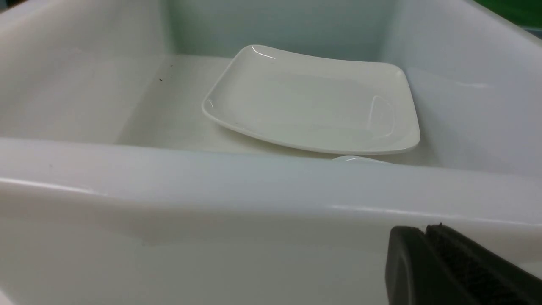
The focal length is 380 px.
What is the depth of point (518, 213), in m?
0.13
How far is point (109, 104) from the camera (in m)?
0.38
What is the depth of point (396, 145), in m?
0.41
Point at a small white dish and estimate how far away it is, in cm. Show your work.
Location: (309, 103)
Opposite edges: (212, 87), (416, 116)
Apparent size = √((416 - 212)² + (116 - 87)²) = 206 px
Real size ≈ 24.6 cm
Depth = focal length · real size / apparent size = 380 · 24.6 / 206 = 45.4 cm
